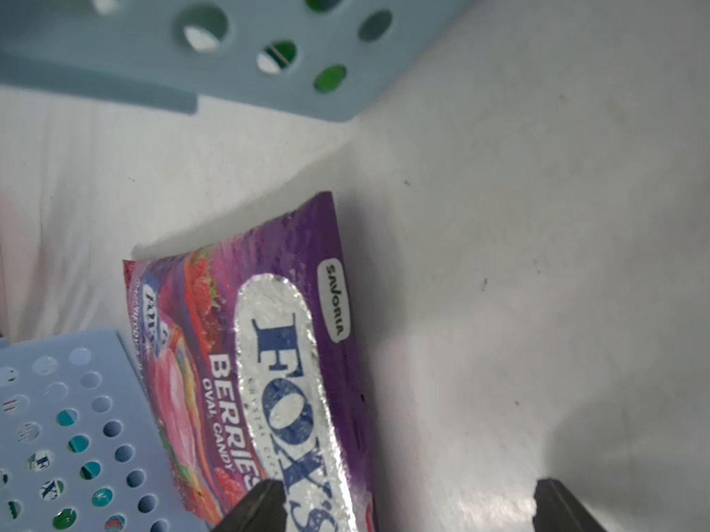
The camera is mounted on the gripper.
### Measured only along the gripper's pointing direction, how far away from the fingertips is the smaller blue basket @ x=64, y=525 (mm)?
Around 41mm

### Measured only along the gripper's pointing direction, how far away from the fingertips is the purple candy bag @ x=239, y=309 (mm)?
Around 42mm

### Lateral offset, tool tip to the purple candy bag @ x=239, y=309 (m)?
0.058m to the left

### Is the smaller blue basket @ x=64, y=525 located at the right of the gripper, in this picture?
Nope

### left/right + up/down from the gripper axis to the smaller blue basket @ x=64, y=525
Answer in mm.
166mm to the left, then 79mm down

